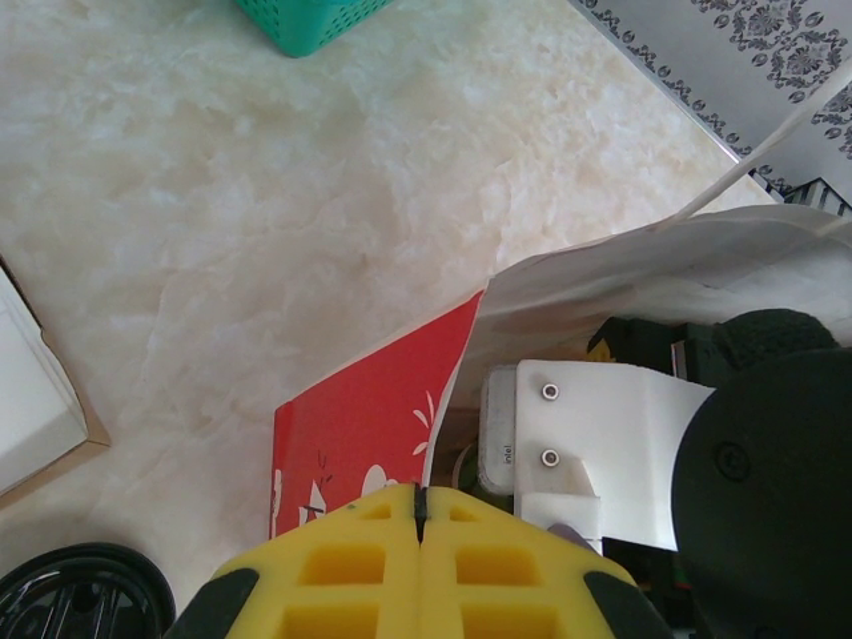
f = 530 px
EE-frame delta to the green basket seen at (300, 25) - left by 3.3 inches, then up by 3.9 inches, then forward by 13.4 inches
